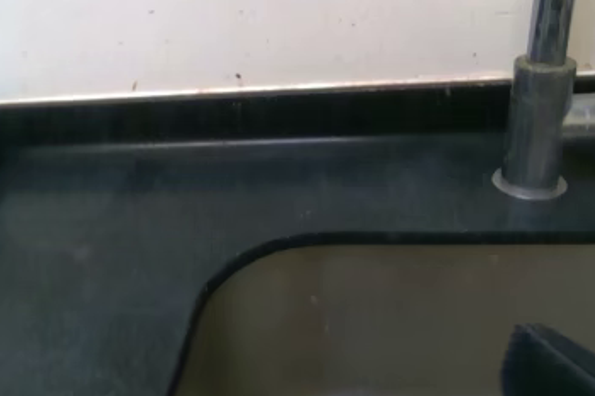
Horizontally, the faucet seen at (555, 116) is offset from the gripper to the right.
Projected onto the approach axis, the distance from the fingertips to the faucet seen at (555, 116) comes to 26.7cm.
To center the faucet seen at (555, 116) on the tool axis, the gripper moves 20.8cm to the right and 8.1cm down.
